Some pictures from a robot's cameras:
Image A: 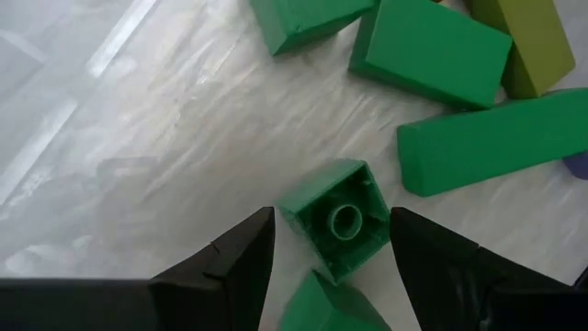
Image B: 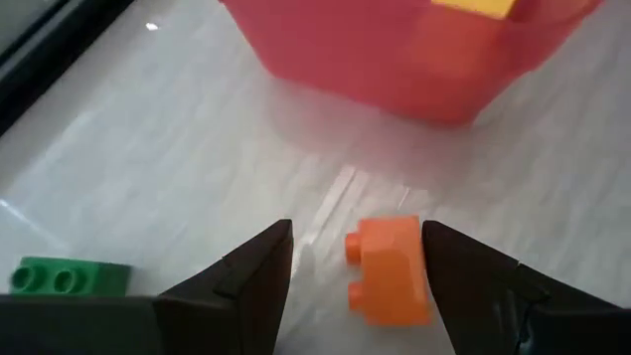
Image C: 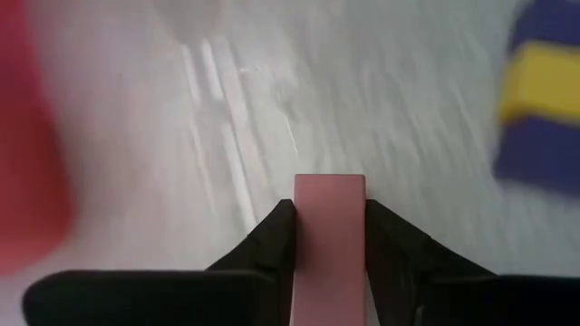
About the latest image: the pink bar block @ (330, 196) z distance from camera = 0.093 meters.
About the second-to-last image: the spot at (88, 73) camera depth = 0.171 meters.
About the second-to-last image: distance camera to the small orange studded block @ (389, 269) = 0.096 meters.
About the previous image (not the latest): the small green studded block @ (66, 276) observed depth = 0.115 meters.
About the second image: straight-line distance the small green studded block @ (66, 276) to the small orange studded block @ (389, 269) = 0.113 meters.
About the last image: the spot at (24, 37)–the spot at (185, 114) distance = 0.094 meters.
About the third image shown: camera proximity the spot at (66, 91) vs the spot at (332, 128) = The spot at (332, 128).
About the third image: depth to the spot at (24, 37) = 0.147 meters.
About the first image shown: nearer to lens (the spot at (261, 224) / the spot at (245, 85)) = The spot at (261, 224).
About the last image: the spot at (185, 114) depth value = 0.138 meters.
